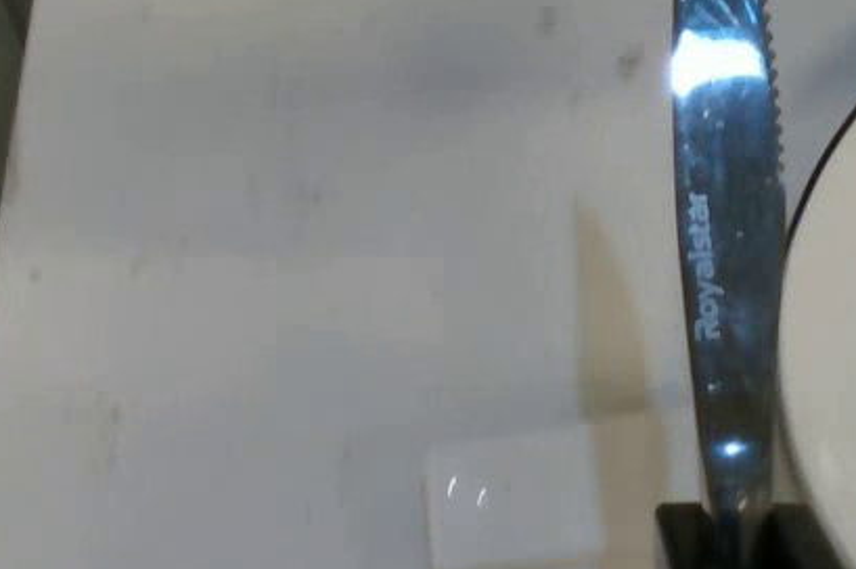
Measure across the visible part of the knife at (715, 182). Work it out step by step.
Real size ≈ 1.4 cm
Edges: (677, 185), (779, 179)
Apparent size = √((779 − 677)² + (185 − 179)²) = 102 px
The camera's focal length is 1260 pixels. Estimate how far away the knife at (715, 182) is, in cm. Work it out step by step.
Distance = focal length × real size ÷ apparent size = 1260 × 1.4 ÷ 102 = 17.3 cm
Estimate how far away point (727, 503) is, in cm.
17.2
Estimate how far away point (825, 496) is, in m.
0.27
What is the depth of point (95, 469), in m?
0.34
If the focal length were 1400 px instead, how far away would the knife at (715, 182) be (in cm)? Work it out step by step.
Distance = focal length × real size ÷ apparent size = 1400 × 1.4 ÷ 102 = 19.2 cm
